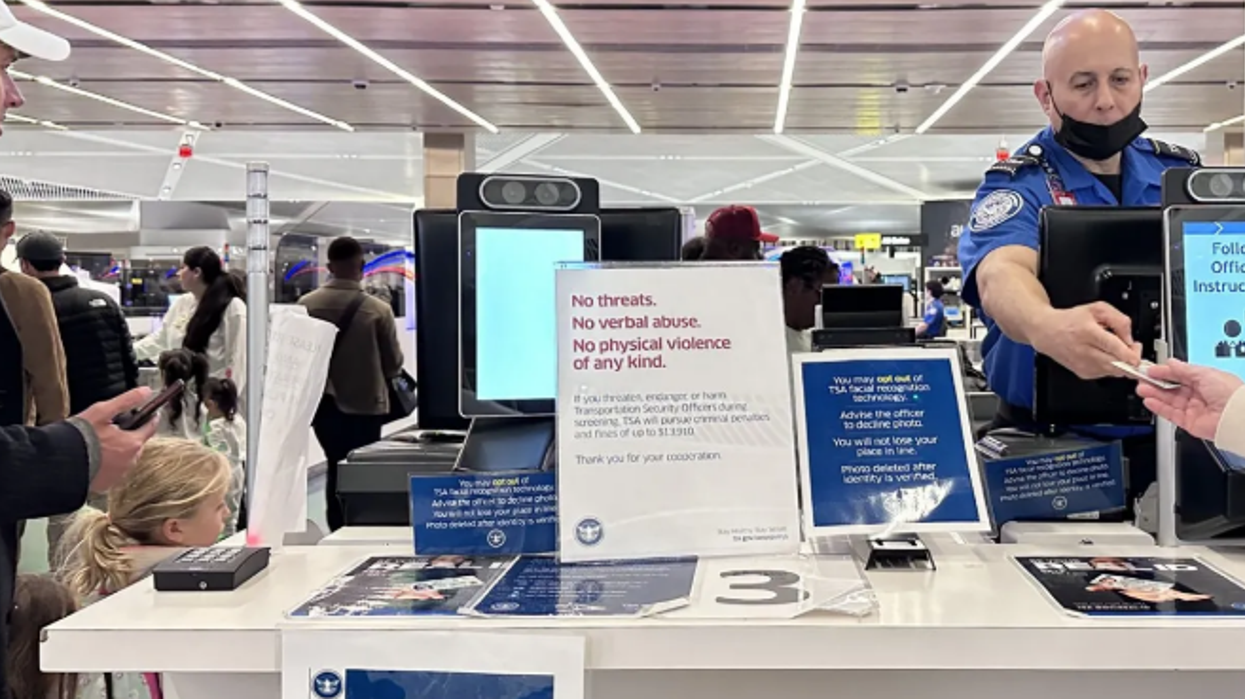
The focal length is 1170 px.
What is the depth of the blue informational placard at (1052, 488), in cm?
169.7
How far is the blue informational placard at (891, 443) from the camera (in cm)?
153.1
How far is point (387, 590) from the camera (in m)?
1.39
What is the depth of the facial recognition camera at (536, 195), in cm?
185.6
